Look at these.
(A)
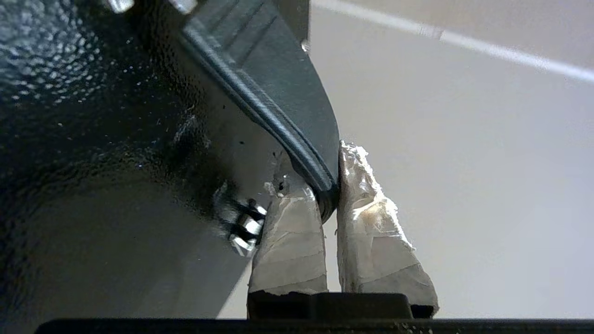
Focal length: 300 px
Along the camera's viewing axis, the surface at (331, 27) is 18.6 inches out.
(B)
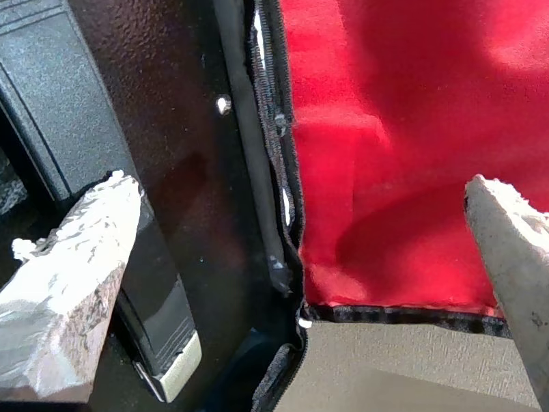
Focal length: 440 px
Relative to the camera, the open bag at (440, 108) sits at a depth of 9.0 inches.
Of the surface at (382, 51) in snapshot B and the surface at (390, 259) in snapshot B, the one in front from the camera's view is the surface at (382, 51) in snapshot B.
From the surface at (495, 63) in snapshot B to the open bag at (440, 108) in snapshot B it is 1.2 inches.
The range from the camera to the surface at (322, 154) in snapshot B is 9.4 inches.
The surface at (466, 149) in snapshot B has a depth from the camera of 9.3 inches.
